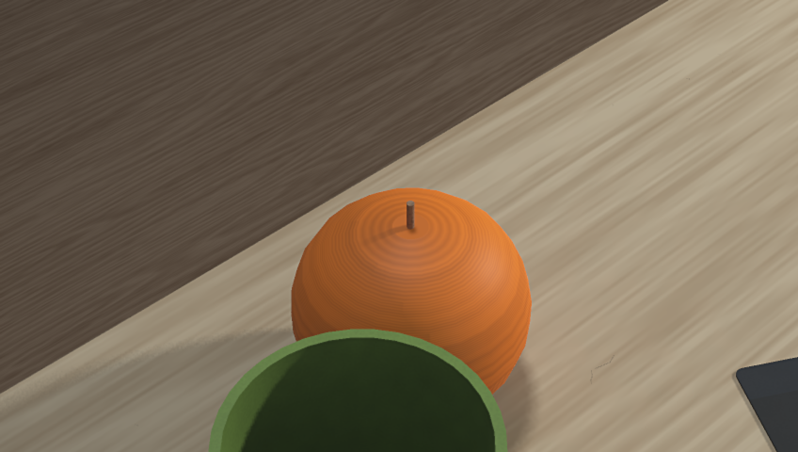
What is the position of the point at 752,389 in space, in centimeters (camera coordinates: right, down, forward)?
(12.6, 5.8, 45.8)

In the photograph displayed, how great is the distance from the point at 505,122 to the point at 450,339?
0.614ft

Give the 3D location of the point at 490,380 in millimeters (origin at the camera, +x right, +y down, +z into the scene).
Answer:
(30, 50, 417)

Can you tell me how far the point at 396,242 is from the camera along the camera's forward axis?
1.338 ft

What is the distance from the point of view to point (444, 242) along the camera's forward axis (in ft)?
1.341

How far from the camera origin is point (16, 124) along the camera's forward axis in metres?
1.780

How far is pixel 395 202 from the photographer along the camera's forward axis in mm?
423

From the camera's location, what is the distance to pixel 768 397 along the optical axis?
0.455m

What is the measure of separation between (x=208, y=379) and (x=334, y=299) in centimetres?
8.2

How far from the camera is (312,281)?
0.415 meters

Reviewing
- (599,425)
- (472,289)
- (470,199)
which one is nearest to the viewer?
(472,289)

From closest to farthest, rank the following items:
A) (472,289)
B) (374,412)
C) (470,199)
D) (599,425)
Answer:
(374,412)
(472,289)
(599,425)
(470,199)

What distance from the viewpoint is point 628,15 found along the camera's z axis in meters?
1.953

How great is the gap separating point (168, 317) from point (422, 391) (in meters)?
0.159

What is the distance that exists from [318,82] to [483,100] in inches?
9.35

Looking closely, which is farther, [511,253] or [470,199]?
[470,199]

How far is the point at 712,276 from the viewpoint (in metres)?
0.499

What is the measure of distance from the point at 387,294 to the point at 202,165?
1.345 metres

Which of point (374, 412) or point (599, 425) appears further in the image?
point (599, 425)

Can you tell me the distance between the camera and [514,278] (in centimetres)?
41.8

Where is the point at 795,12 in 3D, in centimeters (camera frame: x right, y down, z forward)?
(19.2, -10.3, 62.4)

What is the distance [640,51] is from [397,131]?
1165 mm
